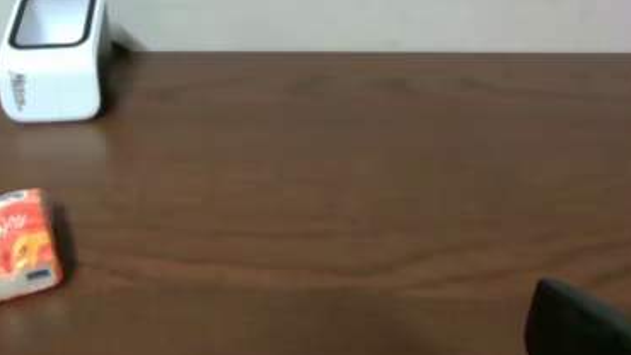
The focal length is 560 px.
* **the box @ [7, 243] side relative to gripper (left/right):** left
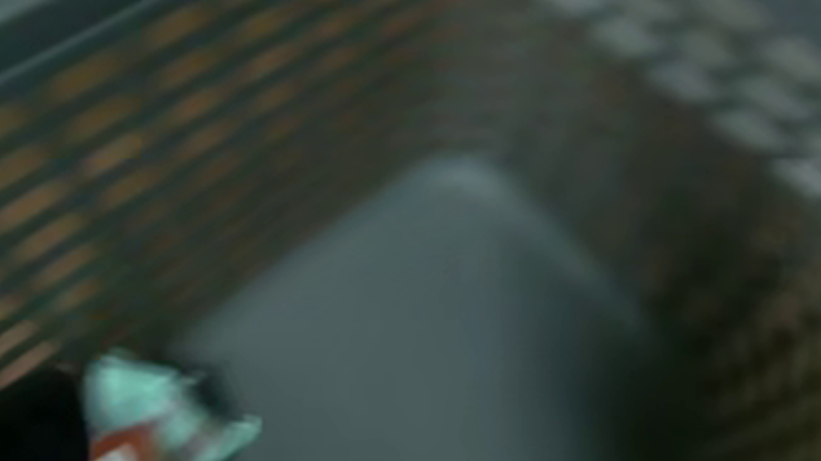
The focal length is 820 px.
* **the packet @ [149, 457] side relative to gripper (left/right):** left
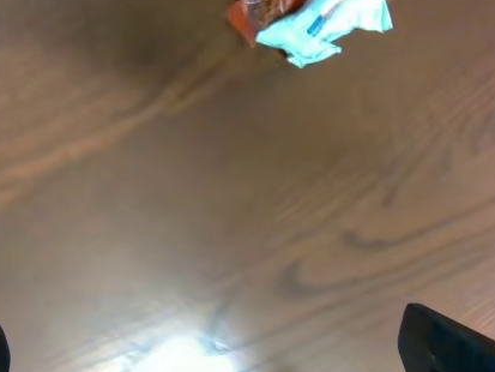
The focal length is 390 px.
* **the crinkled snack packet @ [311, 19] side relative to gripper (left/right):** right
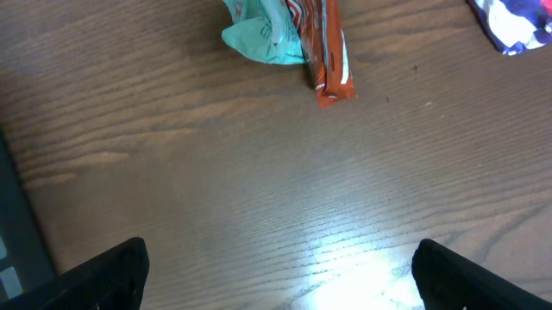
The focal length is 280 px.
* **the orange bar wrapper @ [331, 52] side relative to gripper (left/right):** right
